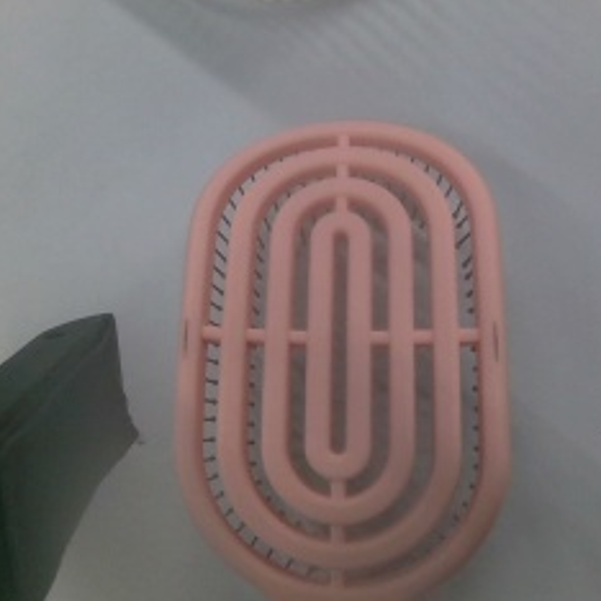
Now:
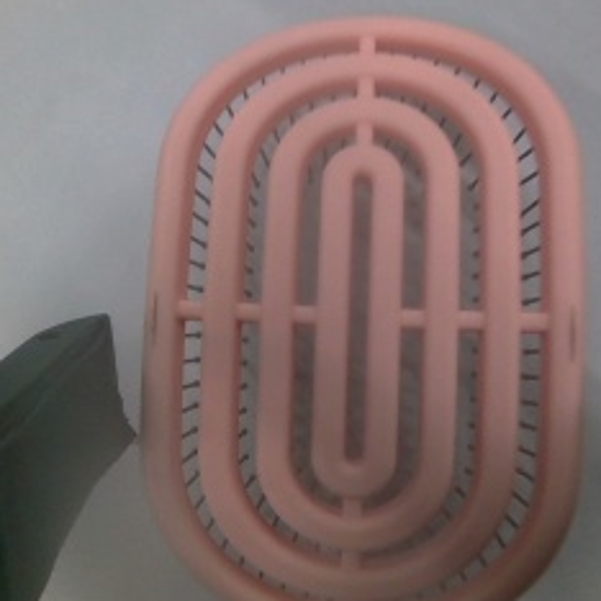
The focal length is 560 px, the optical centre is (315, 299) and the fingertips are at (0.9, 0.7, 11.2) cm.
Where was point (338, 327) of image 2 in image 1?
[324, 345]
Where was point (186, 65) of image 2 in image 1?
[206, 160]
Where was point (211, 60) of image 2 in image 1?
[227, 156]
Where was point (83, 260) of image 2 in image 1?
[122, 310]
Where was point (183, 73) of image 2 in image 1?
[204, 166]
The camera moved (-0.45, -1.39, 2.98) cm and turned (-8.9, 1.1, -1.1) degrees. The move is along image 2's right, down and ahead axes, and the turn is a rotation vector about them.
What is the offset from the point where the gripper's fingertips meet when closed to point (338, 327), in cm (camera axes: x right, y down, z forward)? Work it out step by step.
Same point in image 1: (324, 345)
Lens distortion: small
Without the rotation = (324, 345) rotated by (8.9, -1.1, 1.1) degrees = (313, 258)
Disparity in y = 258 - 327 = -69 px
Pixels from centre = 258 - 299 = -41 px
Depth = (focal length * move down - pixels from centre * move ahead) / disparity = (560 * (-1.39) - (-41) * 2.98) / (-69) = (-778.4 - (-122.18)) / (-69) = -656.22 / (-69) = 9.5 cm
Right of the camera = (x - centre x) * depth / focal length = (338 - 315) * 9.5 / 560 = 0.4 cm
Down from the camera = (y - centre y) * depth / focal length = (327 - 299) * 9.5 / 560 = 0.5 cm
From the fingertips = (right, down, depth) - fingertips = (0.4, 0.5, 9.5) - (0.9, 0.7, 11.2) = (-0.5, -0.2, -1.7) cm
Would closing now pinch that exact spot? yes
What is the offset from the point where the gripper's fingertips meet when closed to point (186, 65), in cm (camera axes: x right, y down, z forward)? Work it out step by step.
Same point in image 1: (206, 160)
Lens distortion: small
Without the rotation = (206, 160) rotated by (8.9, -1.1, 1.1) degrees = (192, 60)
Disparity in x = 192 - 186 = 6 px, too small to triangulate
Estimated depth ≈ 13.6 cm
Right of the camera = (x - centre x) * depth / focal length = (186 - 315) * 13.6 / 560 = -3.1 cm
Down from the camera = (y - centre y) * depth / focal length = (65 - 299) * 13.6 / 560 = -5.7 cm
From the fingertips = (right, down, depth) - fingertips = (-3.1, -5.7, 13.6) - (0.9, 0.7, 11.2) = (-4.0, -6.4, 2.4) cm
Would closing now pinch that exact spot? no
